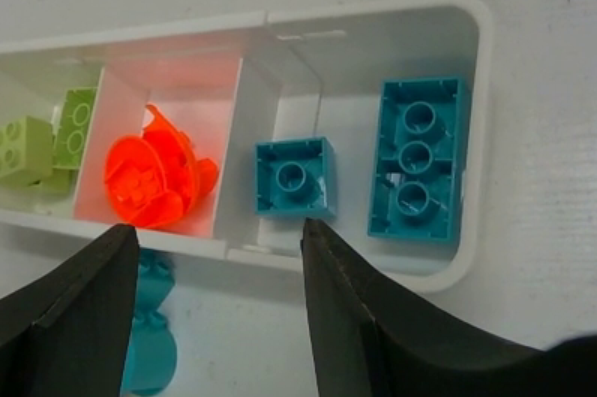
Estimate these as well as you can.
Q1. In image terms, which way, right or left, should the gripper shift to go from the cyan-blue lego near x=425, y=113 over to the yellow-green lego near x=21, y=146?
A1. Left

Q2. From the camera's view, which side of the cyan-blue lego near x=425, y=113 should you push, left or right, to slide it toward the yellow-green lego near x=21, y=146?
A2. Right

